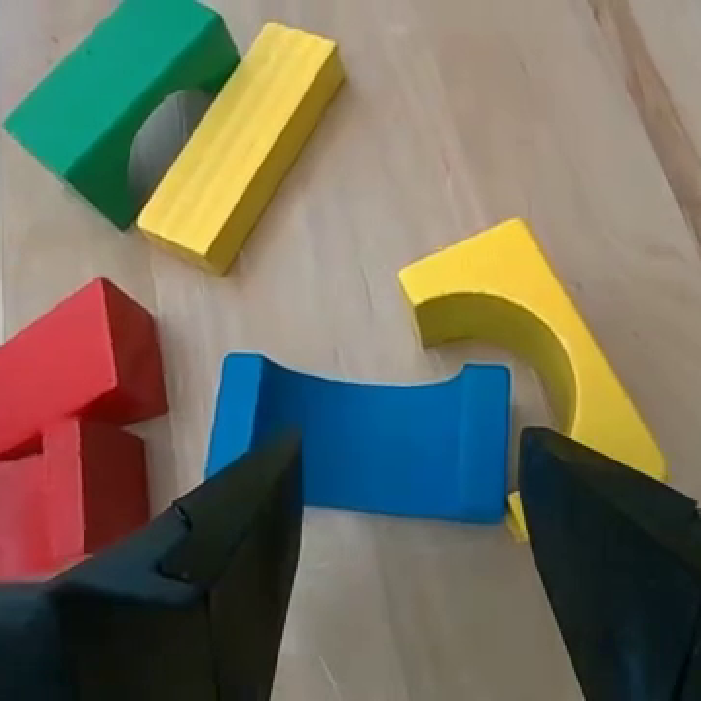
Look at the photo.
> With y pointing up, when moving the mouse from the yellow arch block @ x=534, y=333 to the blue arched block @ x=368, y=439, is the vertical offset negative or positive?
Negative
> If the green arch @ x=115, y=98 slides right in the image, does the sideways gap between it and the yellow bar @ x=244, y=145 get smaller?
Yes
> From the camera's view, which side of the yellow bar @ x=244, y=145 faces away from the blue arched block @ x=368, y=439, left or right, so a sideways reach there won't hit the blue arched block @ x=368, y=439?
Left
> Would a hand coming straight in from the right edge of the frame pass the yellow arch block @ x=534, y=333's horizontal position before reaching the blue arched block @ x=368, y=439's?
Yes
> If I put my fingers on the right side of the yellow arch block @ x=534, y=333, from the camera's view, are they between the yellow arch block @ x=534, y=333 and the green arch @ x=115, y=98?
No
